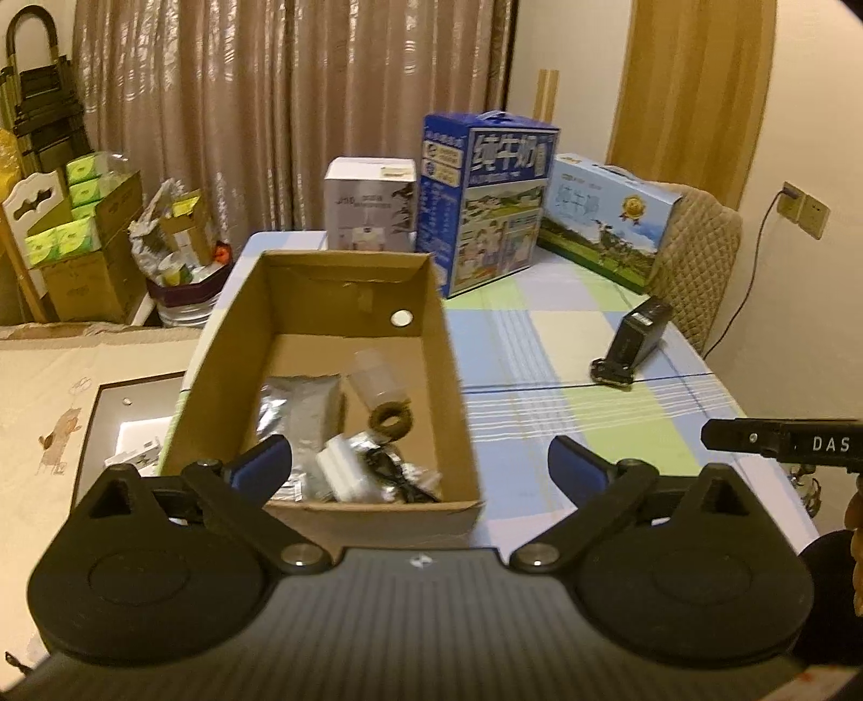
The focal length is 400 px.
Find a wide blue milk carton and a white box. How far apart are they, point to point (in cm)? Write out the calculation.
Wide blue milk carton: pixel (484, 173), depth ≈ 53.8 cm
White box: pixel (367, 193), depth ≈ 56.6 cm
Offset in the image plane ≈ 17.2 cm
Depth offset = 56.6 - 53.8 = 2.8 cm
Straight-line distance = sqrt(offset in the image plane^2 + depth offset^2) = sqrt(17.2^2 + 2.8^2) = 17.4 cm
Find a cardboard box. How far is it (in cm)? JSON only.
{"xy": [607, 220], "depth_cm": 70.4}
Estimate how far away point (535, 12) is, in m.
0.980
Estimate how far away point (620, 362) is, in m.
0.531
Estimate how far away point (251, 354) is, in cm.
42.8
